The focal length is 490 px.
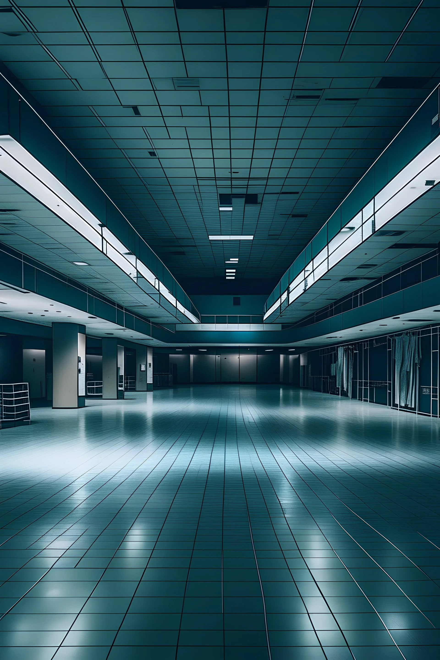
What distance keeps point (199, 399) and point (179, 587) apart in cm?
2190

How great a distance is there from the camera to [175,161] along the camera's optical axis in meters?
10.3

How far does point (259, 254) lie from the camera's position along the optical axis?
21.3 meters

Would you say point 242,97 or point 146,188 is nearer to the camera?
point 242,97

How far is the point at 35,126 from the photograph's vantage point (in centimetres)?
652

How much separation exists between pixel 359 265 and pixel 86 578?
35.7 ft

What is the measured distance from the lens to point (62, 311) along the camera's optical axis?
15.8 meters

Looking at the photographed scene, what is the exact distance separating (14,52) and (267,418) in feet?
39.7

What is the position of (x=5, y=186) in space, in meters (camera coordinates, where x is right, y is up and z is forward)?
(-2.89, 1.92, 6.62)

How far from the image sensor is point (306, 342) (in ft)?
101

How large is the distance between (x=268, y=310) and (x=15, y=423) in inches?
692

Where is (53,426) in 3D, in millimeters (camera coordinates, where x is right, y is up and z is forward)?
(-4701, -2725, 13922)

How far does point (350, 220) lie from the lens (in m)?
10.6

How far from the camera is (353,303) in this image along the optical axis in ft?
69.2

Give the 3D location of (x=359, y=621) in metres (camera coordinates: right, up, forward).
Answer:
(0.88, -1.83, 3.10)

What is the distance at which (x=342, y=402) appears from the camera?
24000 mm

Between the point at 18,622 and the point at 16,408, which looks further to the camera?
the point at 16,408

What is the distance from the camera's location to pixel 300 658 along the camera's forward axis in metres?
2.71

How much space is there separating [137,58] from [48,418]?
12439 mm

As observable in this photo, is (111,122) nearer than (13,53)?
No

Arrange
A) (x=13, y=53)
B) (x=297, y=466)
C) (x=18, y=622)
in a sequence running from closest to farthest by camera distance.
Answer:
1. (x=18, y=622)
2. (x=13, y=53)
3. (x=297, y=466)

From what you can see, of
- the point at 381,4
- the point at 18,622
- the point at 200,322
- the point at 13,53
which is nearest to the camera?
the point at 18,622

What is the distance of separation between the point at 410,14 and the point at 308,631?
6430mm
